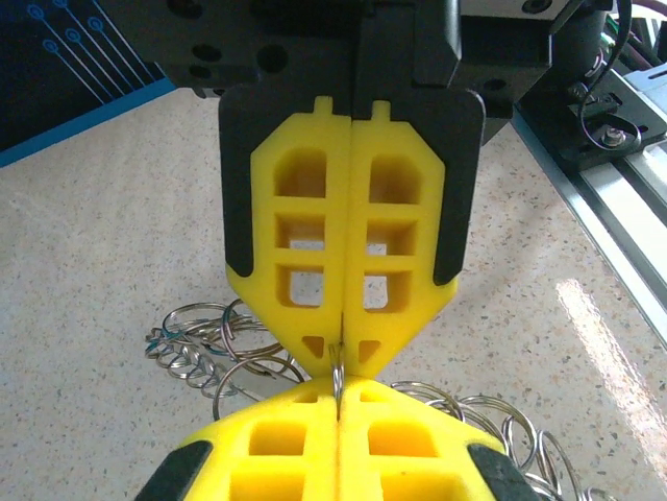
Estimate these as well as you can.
Prompt: From where the camera is, is the spot at (410, 57) the more distant one compared to the spot at (648, 239)?
Response: no

Prompt: Is the spot at (77, 201) further back in the scene than the spot at (586, 209)?
Response: yes

Prompt: How far off is the spot at (586, 209) from the spot at (410, 57)?
Response: 25 centimetres

Prompt: For the spot at (302, 343) and the spot at (597, 259), which is farther from the camera?
Response: the spot at (597, 259)

Prompt: Work out how far the spot at (618, 256) is from the camera's viewpoint.
Response: 25 centimetres

